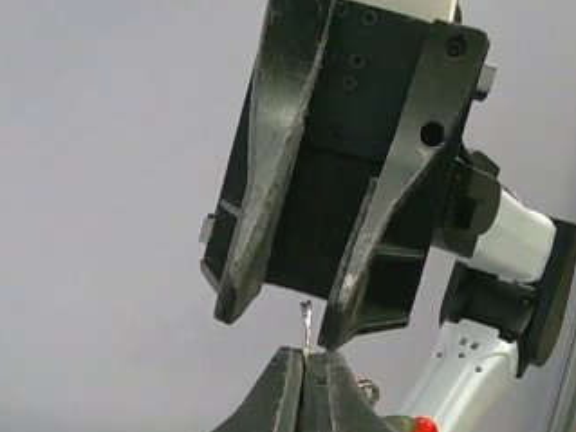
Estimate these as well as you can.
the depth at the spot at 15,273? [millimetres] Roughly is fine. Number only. 789
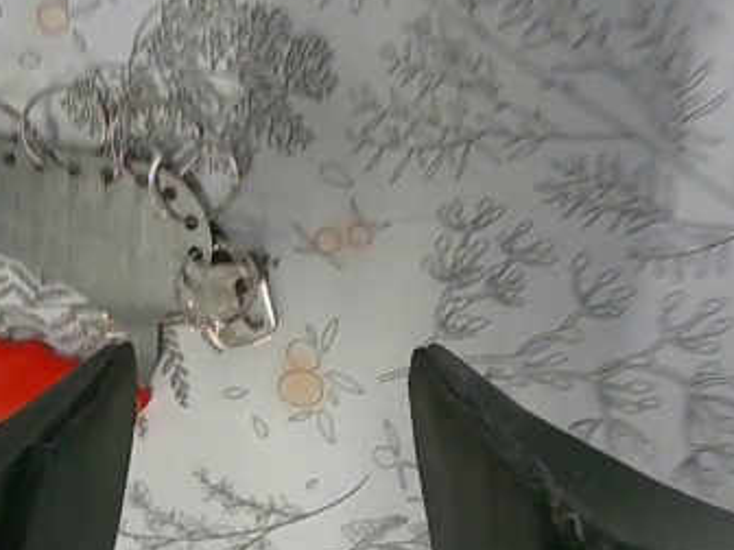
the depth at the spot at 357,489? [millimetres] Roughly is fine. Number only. 247
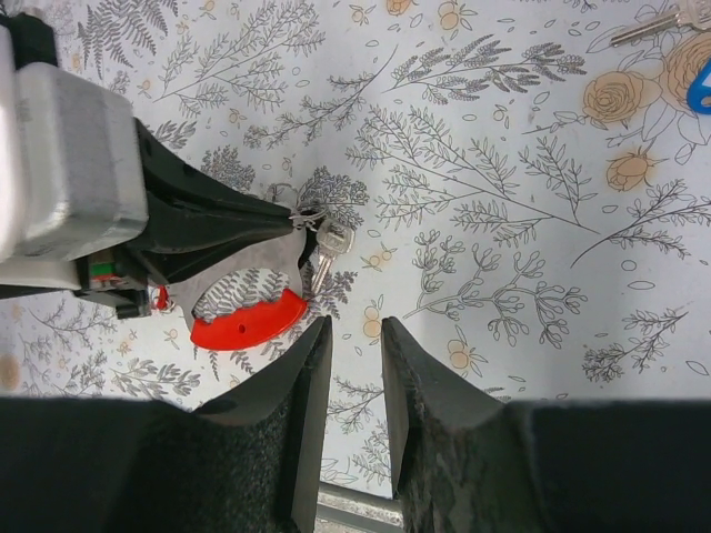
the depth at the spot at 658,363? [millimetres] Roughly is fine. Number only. 214
